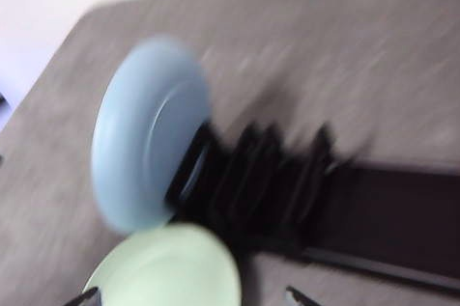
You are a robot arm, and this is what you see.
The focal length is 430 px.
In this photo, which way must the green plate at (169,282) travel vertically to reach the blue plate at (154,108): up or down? Up.
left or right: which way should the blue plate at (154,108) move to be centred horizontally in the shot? Right.
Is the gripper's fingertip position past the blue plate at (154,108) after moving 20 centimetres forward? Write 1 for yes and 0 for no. 0
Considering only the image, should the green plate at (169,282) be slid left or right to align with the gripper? Right.
